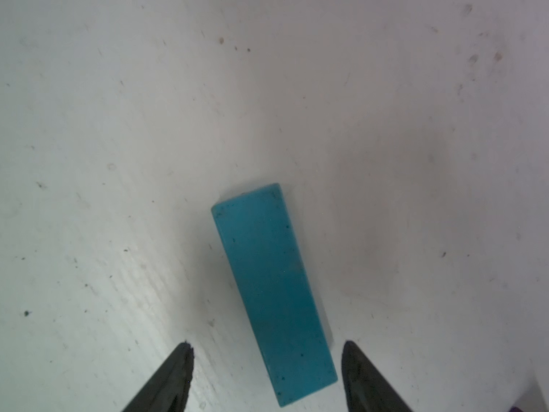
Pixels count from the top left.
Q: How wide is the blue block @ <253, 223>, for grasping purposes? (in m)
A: roughly 0.029 m
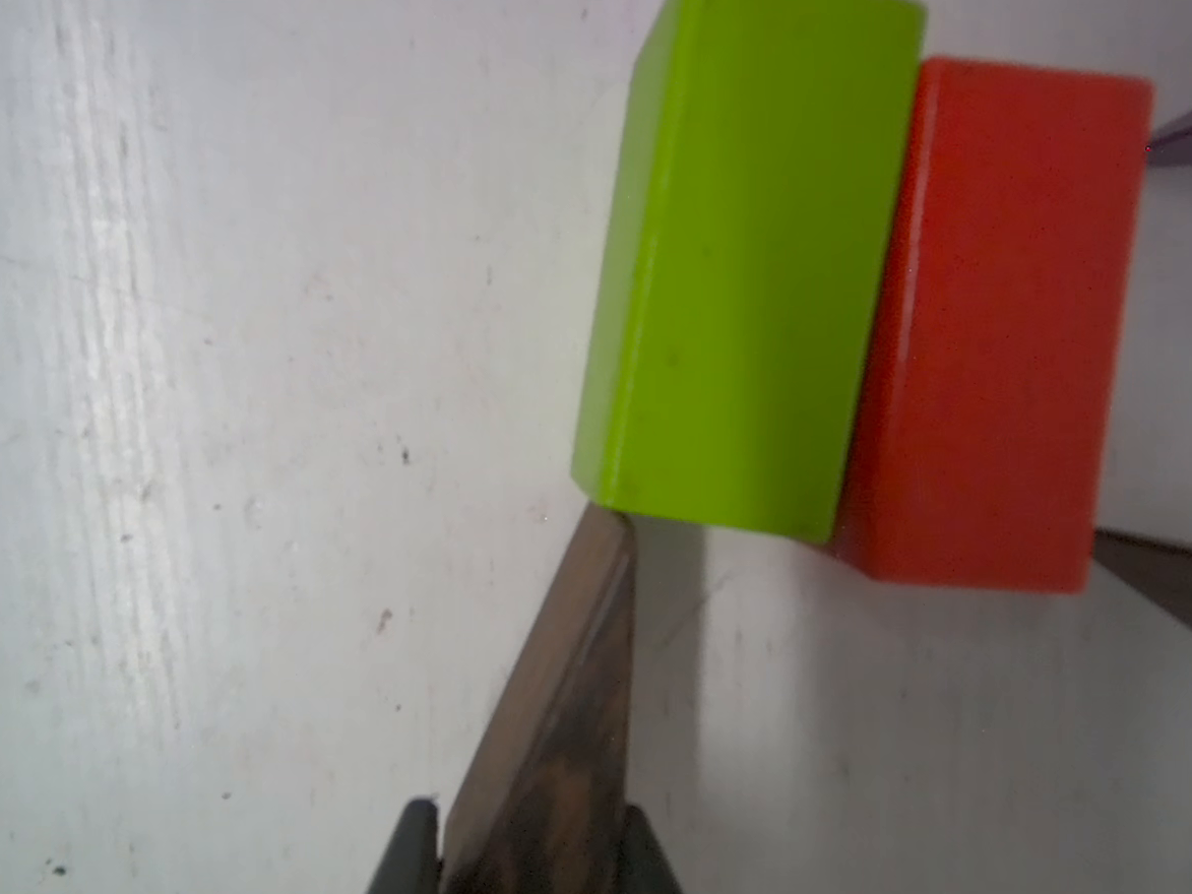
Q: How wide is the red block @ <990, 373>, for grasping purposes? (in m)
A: roughly 0.031 m
